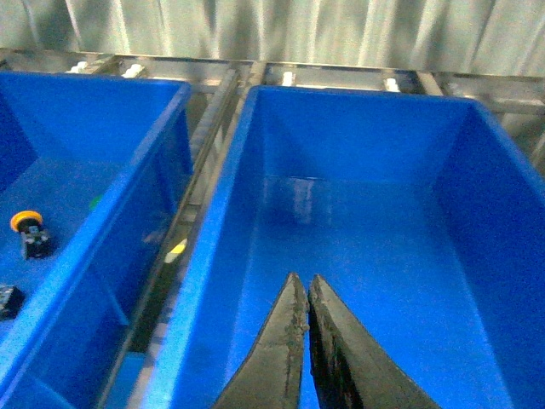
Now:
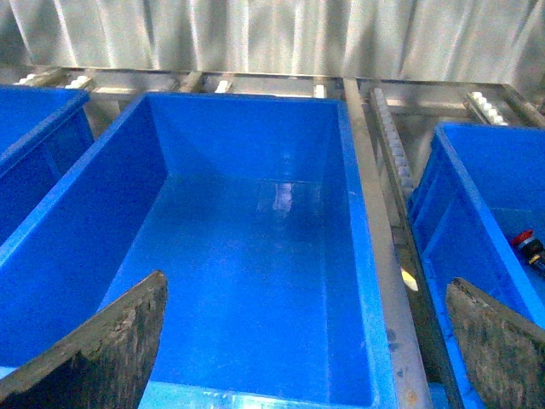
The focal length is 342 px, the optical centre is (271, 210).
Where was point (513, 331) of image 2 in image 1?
on the gripper
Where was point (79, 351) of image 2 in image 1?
on the gripper
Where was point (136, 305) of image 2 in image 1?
on the gripper
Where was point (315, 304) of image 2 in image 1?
hidden
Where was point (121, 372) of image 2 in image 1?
on the gripper
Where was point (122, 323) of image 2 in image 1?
on the gripper
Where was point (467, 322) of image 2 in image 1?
on the gripper
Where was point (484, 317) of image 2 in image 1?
on the gripper
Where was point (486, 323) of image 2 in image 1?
on the gripper
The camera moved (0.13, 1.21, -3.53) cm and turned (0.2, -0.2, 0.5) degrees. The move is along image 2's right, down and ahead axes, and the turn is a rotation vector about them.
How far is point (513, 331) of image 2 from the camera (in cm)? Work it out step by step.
Match in image 1: it moves with the camera, so can't triangulate
Estimated depth ≈ 7.8 cm
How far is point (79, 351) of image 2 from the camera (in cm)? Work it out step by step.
Match in image 1: it moves with the camera, so can't triangulate
Estimated depth ≈ 6.8 cm
